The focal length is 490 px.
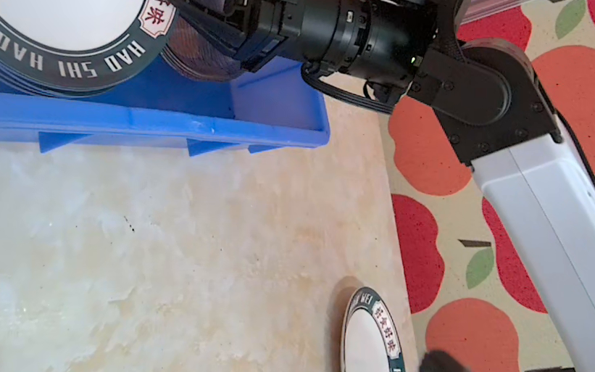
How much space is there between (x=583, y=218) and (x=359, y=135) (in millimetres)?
474

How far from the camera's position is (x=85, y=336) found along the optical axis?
0.314 m

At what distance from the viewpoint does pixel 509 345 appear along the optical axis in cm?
85.9

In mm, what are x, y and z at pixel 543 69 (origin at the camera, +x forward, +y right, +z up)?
(873, 380, 182)

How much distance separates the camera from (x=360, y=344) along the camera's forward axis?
26.47 inches

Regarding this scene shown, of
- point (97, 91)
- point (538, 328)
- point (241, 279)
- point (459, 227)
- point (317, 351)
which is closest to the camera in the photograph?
point (97, 91)

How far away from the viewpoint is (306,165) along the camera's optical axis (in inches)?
25.04

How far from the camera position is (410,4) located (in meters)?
0.362

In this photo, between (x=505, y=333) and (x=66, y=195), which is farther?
(x=505, y=333)

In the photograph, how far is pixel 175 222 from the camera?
405mm

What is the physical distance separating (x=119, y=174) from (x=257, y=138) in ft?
0.357

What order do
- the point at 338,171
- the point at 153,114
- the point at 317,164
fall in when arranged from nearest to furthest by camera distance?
1. the point at 153,114
2. the point at 317,164
3. the point at 338,171

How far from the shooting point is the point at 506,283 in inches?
34.21

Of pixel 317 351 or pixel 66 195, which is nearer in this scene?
pixel 66 195

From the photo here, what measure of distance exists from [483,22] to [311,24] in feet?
2.240

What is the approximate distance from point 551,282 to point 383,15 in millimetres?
198

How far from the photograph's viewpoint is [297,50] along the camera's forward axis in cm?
35.1

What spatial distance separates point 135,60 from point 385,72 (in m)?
0.183

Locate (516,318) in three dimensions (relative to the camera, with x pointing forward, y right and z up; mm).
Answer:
(859, 306, -171)

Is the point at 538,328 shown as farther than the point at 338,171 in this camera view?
Yes

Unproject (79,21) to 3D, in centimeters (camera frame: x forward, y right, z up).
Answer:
(29.5, -14.6, 10.3)

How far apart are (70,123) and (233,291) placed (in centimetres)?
28.1

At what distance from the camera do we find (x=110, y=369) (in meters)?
0.330
